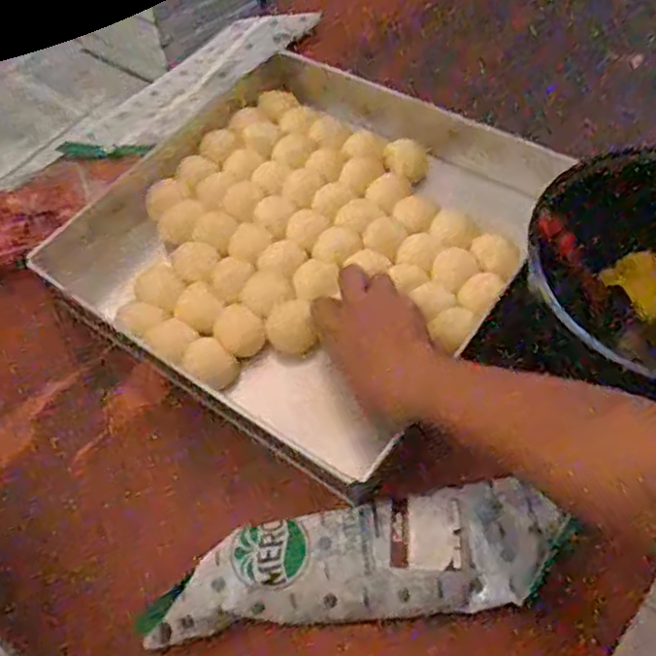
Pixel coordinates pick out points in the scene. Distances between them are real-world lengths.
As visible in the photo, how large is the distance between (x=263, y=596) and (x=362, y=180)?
45.4 centimetres

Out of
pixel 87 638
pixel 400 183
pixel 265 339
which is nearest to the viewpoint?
pixel 87 638

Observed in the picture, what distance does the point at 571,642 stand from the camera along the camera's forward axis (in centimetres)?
48.9

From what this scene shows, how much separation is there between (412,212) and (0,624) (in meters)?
0.515

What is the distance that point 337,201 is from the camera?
735mm

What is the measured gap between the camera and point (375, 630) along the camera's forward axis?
511 millimetres

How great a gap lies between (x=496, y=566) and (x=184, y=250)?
430mm

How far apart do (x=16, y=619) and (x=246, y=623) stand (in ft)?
0.546

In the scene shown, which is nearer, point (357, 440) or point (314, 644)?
point (314, 644)

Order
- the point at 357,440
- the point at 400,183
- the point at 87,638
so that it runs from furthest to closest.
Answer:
the point at 400,183, the point at 357,440, the point at 87,638

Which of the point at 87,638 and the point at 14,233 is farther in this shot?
the point at 14,233

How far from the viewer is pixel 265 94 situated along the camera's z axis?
82.9 centimetres

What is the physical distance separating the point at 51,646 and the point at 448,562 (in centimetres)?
29.6

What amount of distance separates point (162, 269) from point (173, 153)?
0.159 metres

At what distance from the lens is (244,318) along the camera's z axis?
0.674 meters

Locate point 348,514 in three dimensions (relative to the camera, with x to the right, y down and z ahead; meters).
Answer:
(0.017, 0.148, 0.541)

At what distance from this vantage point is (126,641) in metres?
0.502

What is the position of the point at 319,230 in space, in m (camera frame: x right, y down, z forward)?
(-0.009, -0.102, 0.715)

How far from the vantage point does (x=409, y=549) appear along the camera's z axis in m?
0.528

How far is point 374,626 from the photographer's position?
20.17 inches

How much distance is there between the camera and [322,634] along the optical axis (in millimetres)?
512

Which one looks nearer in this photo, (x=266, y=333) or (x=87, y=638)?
(x=87, y=638)

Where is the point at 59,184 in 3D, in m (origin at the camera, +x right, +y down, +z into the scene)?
(-0.302, -0.161, 0.767)
